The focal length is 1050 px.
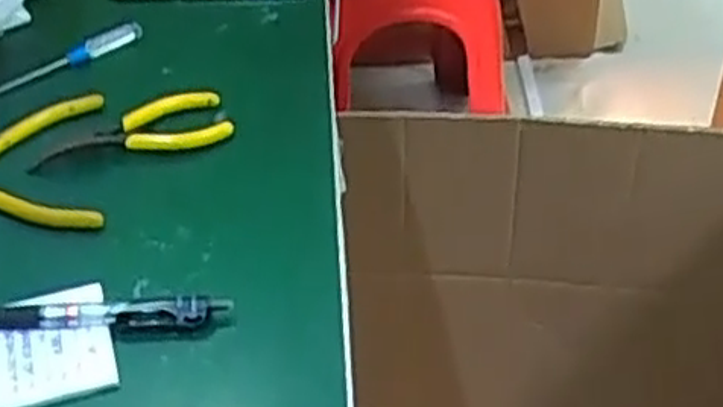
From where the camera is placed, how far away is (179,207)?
1.863 ft

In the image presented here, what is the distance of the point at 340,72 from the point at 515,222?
0.482 metres

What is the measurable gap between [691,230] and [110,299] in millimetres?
689

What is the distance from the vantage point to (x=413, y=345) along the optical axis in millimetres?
1191

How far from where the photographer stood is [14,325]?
50.3cm

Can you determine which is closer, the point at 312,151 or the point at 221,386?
the point at 221,386

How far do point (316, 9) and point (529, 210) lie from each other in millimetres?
419

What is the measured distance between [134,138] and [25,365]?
0.162 m

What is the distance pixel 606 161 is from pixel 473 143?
0.401 ft

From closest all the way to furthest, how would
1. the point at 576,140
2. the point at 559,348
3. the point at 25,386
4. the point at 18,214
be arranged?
the point at 25,386 → the point at 18,214 → the point at 576,140 → the point at 559,348

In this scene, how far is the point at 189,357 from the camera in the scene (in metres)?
0.498

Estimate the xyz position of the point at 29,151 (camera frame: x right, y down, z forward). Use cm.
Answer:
(-19.4, -3.1, 60.1)

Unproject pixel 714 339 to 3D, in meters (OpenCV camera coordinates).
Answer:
(0.378, 0.146, 1.145)

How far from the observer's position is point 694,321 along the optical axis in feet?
3.722

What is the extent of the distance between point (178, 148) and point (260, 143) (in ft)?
0.157

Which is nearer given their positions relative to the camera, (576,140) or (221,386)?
(221,386)

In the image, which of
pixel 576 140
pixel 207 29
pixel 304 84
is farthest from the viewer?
pixel 576 140

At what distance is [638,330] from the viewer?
1.143 meters

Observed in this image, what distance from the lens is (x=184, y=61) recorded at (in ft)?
2.209

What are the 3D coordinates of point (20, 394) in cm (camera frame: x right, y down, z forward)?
(-15.9, 8.9, 47.9)

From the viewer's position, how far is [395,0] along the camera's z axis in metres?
1.290

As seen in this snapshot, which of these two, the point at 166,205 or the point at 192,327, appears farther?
the point at 166,205

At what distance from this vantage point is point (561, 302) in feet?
3.701
